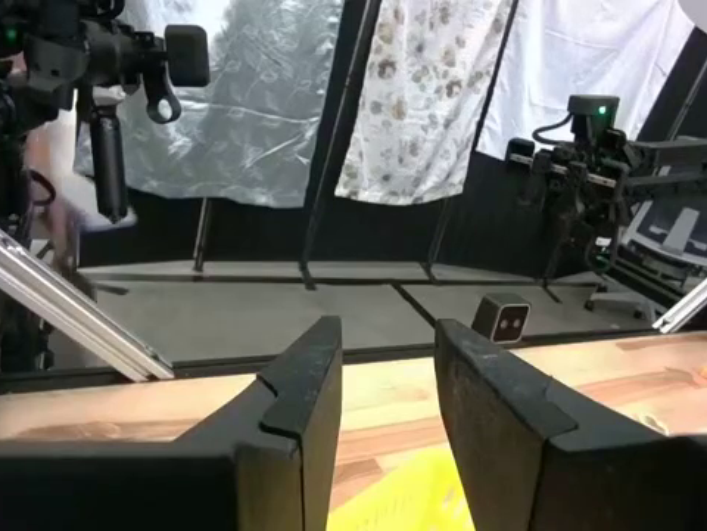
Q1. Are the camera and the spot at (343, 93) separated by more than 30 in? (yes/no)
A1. Yes.

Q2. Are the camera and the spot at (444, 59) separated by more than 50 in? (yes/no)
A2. Yes.

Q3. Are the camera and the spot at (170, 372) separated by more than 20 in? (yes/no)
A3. No.

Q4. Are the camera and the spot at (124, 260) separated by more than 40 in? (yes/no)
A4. Yes.

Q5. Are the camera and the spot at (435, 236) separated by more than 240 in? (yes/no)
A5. No.

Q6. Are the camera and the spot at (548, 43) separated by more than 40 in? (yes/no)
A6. Yes.

